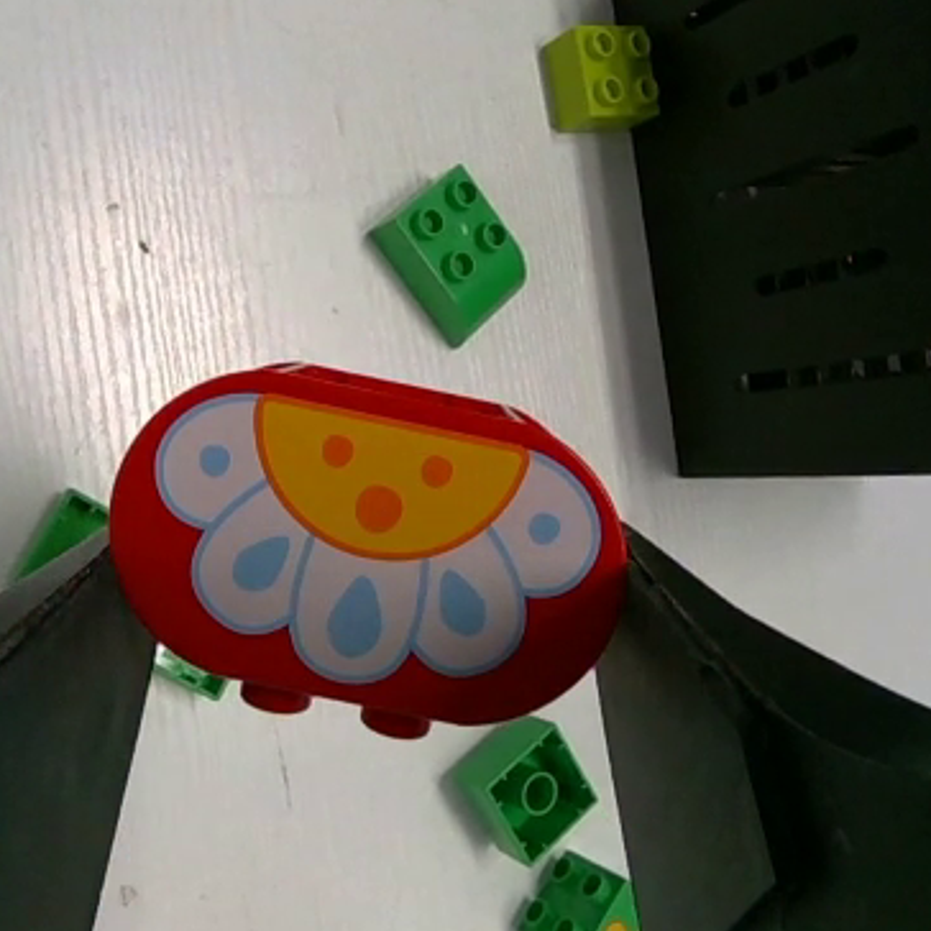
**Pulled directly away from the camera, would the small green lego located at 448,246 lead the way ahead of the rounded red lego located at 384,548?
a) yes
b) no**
a

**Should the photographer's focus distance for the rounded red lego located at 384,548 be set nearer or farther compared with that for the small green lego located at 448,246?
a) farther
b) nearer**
b

